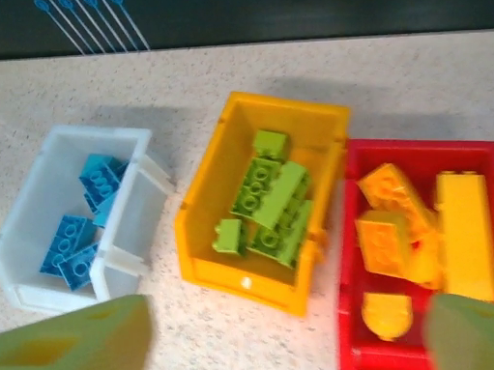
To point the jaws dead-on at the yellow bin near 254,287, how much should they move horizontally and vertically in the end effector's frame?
2.8 centimeters left / 15.6 centimeters down.

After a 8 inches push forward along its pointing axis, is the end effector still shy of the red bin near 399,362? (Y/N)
N.

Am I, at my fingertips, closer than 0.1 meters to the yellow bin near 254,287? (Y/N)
N.

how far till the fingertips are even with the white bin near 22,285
20.2 centimeters.

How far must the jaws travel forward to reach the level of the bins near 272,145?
29.0 centimeters.

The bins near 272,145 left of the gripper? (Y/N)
Y.

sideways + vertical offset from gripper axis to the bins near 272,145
1.6 centimeters left / 7.3 centimeters down.

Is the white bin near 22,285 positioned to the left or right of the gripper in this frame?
Left.

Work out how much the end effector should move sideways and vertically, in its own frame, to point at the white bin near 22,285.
25.1 centimeters left / 18.1 centimeters down.

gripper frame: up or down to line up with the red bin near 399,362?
Down.

